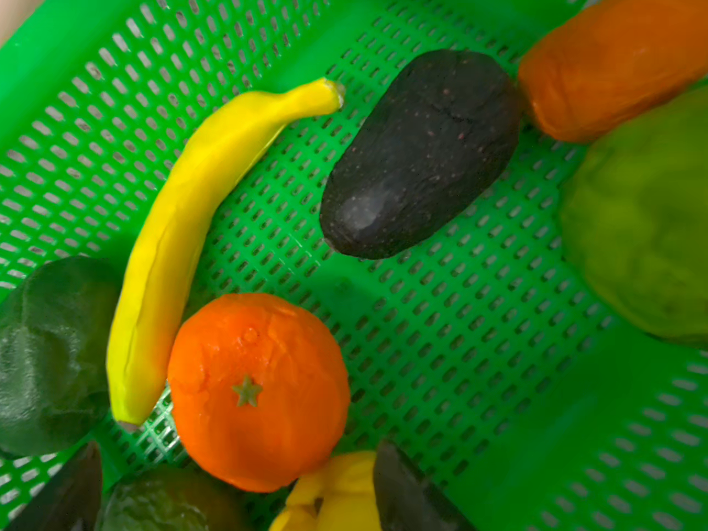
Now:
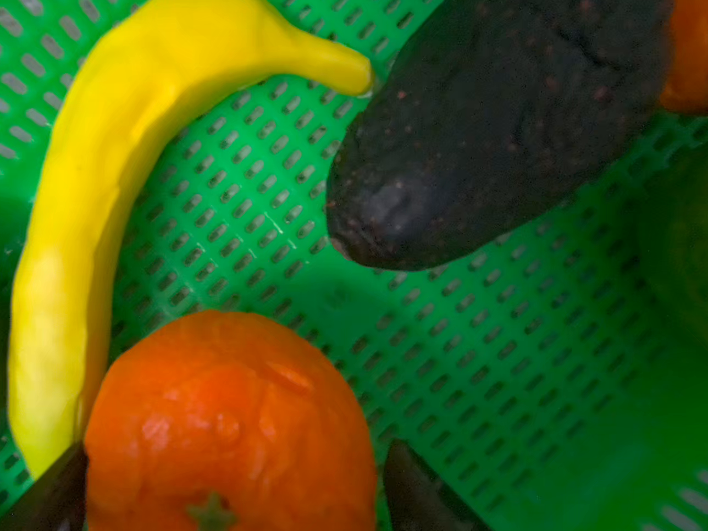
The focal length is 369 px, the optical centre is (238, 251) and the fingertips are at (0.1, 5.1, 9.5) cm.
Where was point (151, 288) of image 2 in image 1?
[215, 287]
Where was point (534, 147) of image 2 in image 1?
[426, 168]
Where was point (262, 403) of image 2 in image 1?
[268, 323]
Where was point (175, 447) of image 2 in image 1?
[222, 352]
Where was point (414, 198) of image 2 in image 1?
[363, 204]
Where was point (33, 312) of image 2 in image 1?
[133, 277]
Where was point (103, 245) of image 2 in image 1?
[173, 245]
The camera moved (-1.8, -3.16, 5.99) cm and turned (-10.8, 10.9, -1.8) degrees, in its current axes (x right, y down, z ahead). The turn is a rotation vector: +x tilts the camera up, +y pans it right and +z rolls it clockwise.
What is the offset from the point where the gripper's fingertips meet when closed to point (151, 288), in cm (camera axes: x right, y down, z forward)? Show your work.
Match in image 1: (215, 287)
Lens distortion: small
With the camera's turn undone = (215, 287) rotated by (10.8, -10.9, 1.8) degrees = (143, 215)
Shift in y = 215 - 288 = -73 px
Pixels from centre = 215 - 251 = -36 px
Depth = (focal length * move down - pixels from centre * move ahead) / shift = (369 * (-3.16) - (-36) * 5.99) / (-73) = (-1166.04 - (-215.64)) / (-73) = -950.4 / (-73) = 13.0 cm
Right of the camera = (x - centre x) * depth / focal length = (151 - 238) * 13.0 / 369 = -3.1 cm
Down from the camera = (y - centre y) * depth / focal length = (288 - 251) * 13.0 / 369 = 1.3 cm
Offset = (right, down, depth) - fingertips = (-3.1, 1.3, 13.0) - (0.1, 5.1, 9.5) = (-3.2, -3.8, 3.5) cm
Is that point where the fingertips would close? no
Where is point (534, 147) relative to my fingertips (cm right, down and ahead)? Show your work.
Match in image 1: (426, 168)
Lens distortion: small
With the camera's turn undone = (426, 168) rotated by (10.8, -10.9, 1.8) degrees = (356, 105)
Shift in x = 356 - 534 = -178 px
Pixels from centre = 356 - 238 = 118 px
Depth = (focal length * move right - pixels from centre * move ahead) / shift = (369 * (-1.8) - 118 * 5.99) / (-178) = (-664.2 - 706.82) / (-178) = -1371.02 / (-178) = 7.7 cm
Right of the camera: about 6.2 cm
Down from the camera: about -2.0 cm
Offset = (right, down, depth) - fingertips = (6.2, -2.0, 7.7) - (0.1, 5.1, 9.5) = (6.1, -7.1, -1.8) cm
Is that point where the fingertips would close? no
